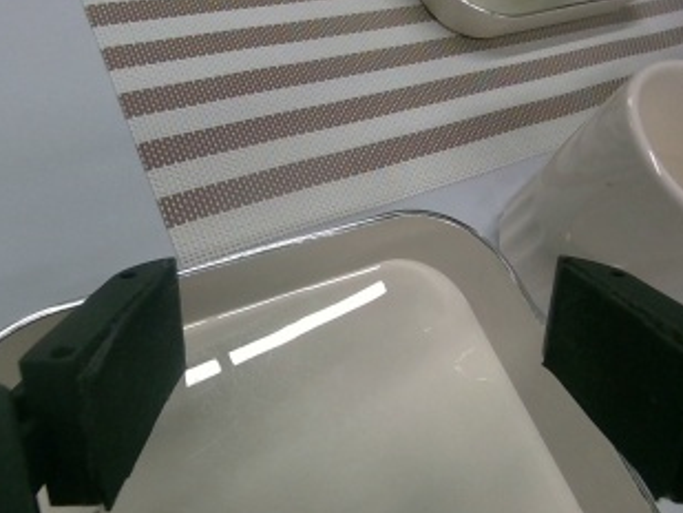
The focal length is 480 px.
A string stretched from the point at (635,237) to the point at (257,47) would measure 150 millimeters.
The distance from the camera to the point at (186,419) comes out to 127 millimeters.
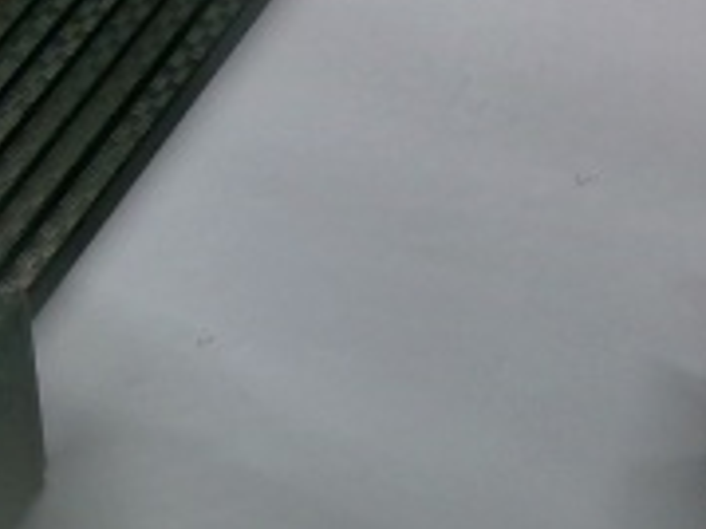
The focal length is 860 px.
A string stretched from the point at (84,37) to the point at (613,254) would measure 81 millimeters.
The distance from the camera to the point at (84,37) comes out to 125 millimeters.
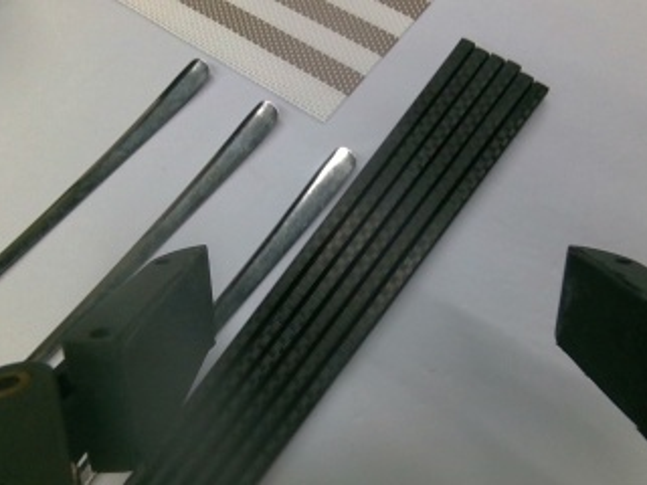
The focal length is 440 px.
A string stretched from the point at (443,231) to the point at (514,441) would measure 65 millimeters.
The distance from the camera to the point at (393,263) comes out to 138 millimeters.
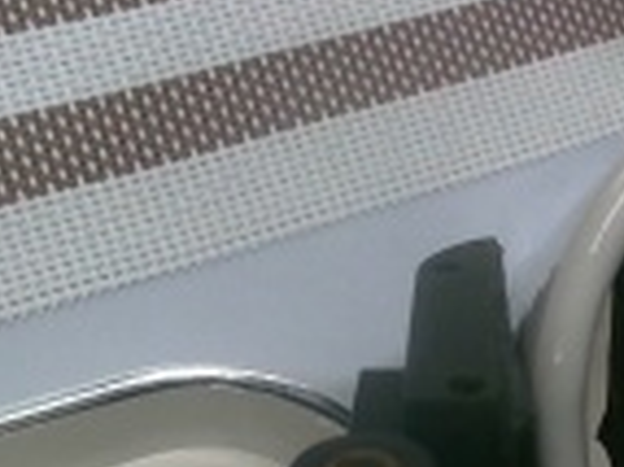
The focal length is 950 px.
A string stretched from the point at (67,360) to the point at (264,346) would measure 25 millimeters.
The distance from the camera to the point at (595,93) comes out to 144 millimeters.
